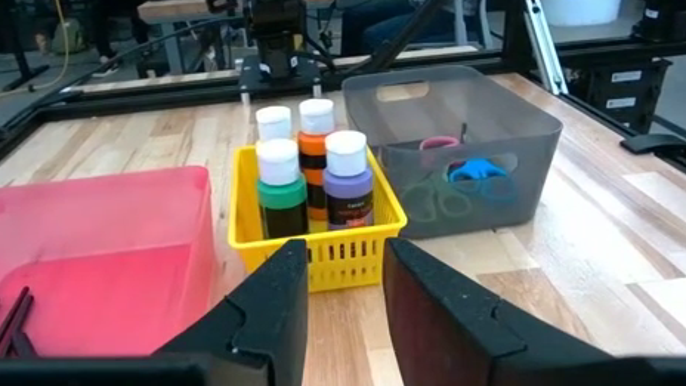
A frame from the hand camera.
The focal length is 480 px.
**Determine if the green scissors at (433, 201) is positioned left of the end effector. (Y/N)**
N

**how far in front of the tool tip is the bottle at (349, 175), along the approach**
198 mm

**How far are you from the yellow basket at (345, 252)? Measure from the fingertips.**
205 mm

**Is the closest approach of the TCP's axis to the bottle at (349, 175) within 30 mm? (Y/N)**
N

